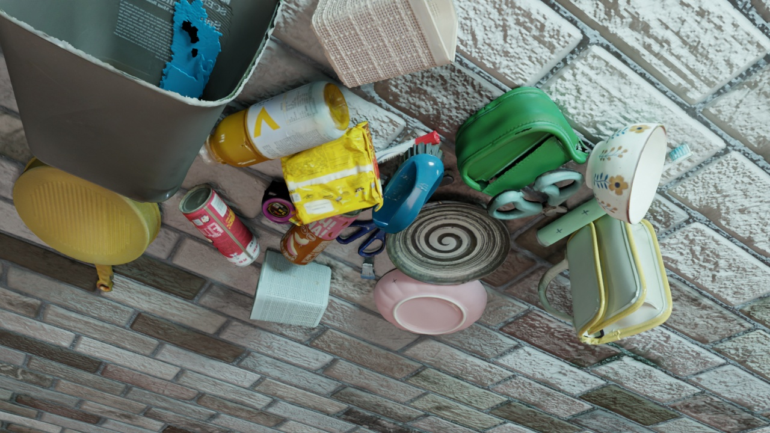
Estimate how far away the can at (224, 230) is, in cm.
80.4
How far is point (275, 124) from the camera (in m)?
0.610
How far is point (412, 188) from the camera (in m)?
0.655
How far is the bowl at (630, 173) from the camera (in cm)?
62.5
